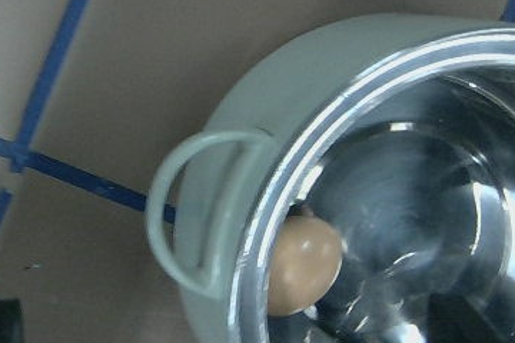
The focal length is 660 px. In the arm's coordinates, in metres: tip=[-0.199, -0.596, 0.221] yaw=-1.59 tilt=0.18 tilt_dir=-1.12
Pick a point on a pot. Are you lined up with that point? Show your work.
Pot: at (455, 145)
Where the gripper would land: (159, 211)
Error right in the image ~ 0.177 m
Error up in the image ~ 0.008 m
Image right, in the arm's axes = (cos(yaw), sin(yaw)) = (cos(-1.59), sin(-1.59)) = (-0.019, -1.000)
Image up, in the arm's axes = (-sin(yaw), cos(yaw)) = (1.000, -0.019)
Move = error right * image right + error up * image up = 0.177 * (-0.019, -1.000) + 0.008 * (1.000, -0.019) = (0.005, -0.177) m
New position = tip + move = (-0.199, -0.596) + (0.005, -0.177) = (-0.194, -0.773) m
Distance to move = sqrt(0.005**2 + (-0.177)**2) = 0.177 m
Lined up (within 0.02 m)? 0.177 >= 0.02, so no
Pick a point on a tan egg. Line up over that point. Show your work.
Tan egg: at (305, 263)
Where the gripper would land: (159, 211)
Error right in the image ~ 0.078 m
Error up in the image ~ -0.042 m
Image right, in the arm's axes = (cos(yaw), sin(yaw)) = (cos(-1.59), sin(-1.59)) = (-0.019, -1.000)
Image up, in the arm's axes = (-sin(yaw), cos(yaw)) = (1.000, -0.019)
Move = error right * image right + error up * image up = 0.078 * (-0.019, -1.000) + (-0.042) * (1.000, -0.019) = (-0.043, -0.077) m
New position = tip + move = (-0.199, -0.596) + (-0.043, -0.077) = (-0.242, -0.673) m
Distance to move = sqrt((-0.043)**2 + (-0.077)**2) = 0.088 m
Lined up before the move (within 0.02 m)? 0.088 >= 0.02, so no
